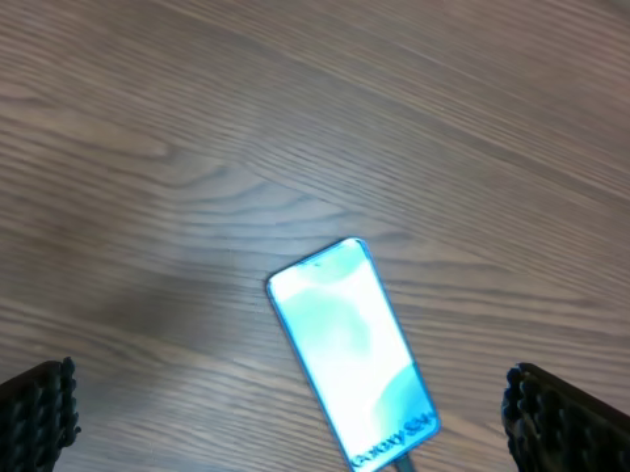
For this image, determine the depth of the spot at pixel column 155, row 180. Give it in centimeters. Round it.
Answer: Around 27 cm.
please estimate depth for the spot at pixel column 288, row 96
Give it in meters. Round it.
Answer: Around 0.30 m.
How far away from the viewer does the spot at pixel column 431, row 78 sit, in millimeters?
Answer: Around 334 mm.
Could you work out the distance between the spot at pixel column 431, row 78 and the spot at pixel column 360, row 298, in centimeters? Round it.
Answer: Around 18 cm.
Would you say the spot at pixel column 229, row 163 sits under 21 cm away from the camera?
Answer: No.
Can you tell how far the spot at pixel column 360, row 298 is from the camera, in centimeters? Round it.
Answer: Around 30 cm.
